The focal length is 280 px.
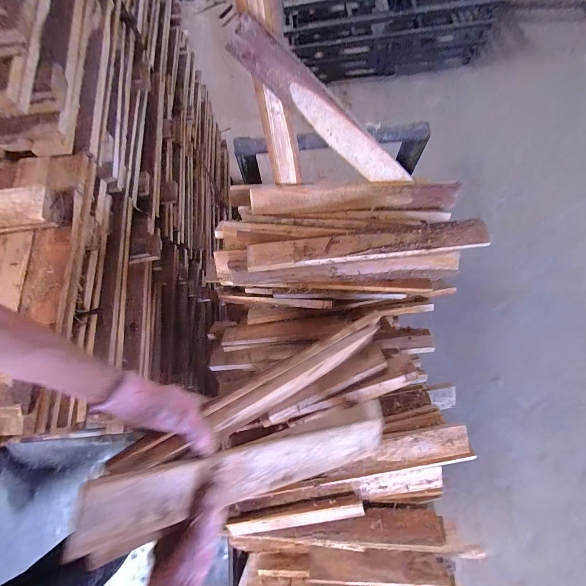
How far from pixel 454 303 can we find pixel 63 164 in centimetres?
185.3

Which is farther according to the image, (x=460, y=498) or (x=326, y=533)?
(x=460, y=498)

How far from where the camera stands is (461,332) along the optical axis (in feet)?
5.511

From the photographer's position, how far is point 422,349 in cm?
61.2

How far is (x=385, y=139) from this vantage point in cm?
60.0

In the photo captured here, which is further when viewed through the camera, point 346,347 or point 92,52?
point 92,52

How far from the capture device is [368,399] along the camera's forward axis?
587mm

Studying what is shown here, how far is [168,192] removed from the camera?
2.778 ft

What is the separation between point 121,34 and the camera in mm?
744

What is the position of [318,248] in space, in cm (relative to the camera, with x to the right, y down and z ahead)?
(5.3, -9.4, 59.7)

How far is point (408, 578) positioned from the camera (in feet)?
2.132

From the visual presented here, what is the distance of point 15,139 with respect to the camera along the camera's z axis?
511 millimetres

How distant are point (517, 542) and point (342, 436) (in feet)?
5.076

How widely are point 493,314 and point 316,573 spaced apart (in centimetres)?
166.3

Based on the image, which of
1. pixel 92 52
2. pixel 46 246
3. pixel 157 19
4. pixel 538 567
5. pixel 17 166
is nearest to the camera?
pixel 46 246

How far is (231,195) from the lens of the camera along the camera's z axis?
67.7cm

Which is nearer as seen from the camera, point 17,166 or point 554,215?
point 17,166

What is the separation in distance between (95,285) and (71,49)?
1.705ft

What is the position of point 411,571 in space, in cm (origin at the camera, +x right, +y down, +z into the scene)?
(27.5, 64.6, 65.6)

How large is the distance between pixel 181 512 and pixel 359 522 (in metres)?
0.500

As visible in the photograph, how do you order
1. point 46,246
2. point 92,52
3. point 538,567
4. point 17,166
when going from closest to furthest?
point 46,246, point 17,166, point 92,52, point 538,567

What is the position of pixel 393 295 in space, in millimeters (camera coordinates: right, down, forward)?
(229, 5, 645)

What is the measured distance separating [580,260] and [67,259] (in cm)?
235.1
